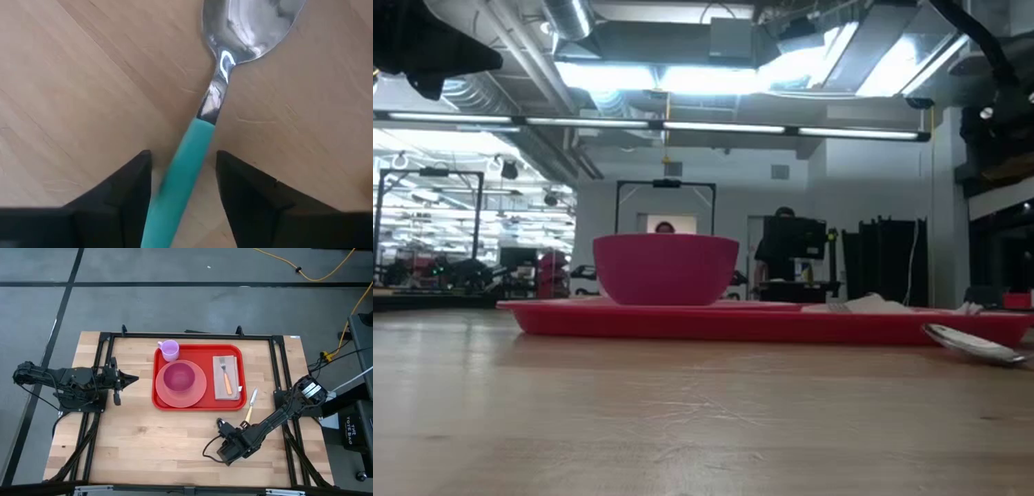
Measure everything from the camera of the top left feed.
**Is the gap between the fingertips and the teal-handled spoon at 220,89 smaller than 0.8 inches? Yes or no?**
no

